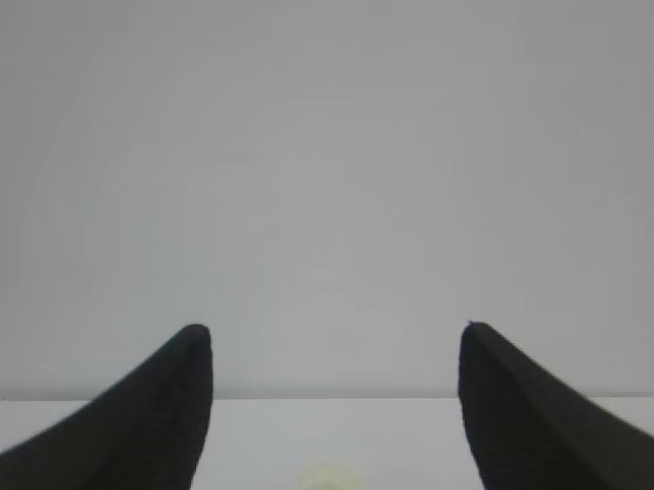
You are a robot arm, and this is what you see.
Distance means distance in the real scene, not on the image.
Q1. Kindly provide the distance between the point at (649,388) and the point at (297,397).
A1. Approximately 61.6 cm.

Q2. The point at (431,50) closer than 100 cm to the lens? (Y/N)
A2. Y.

Q3. Which is farther out, the point at (208,246) or the point at (649,388)?
A3. The point at (649,388).

Q4. how far away is the point at (224,42) from the camera in this shot
A4. Approximately 60.5 cm.

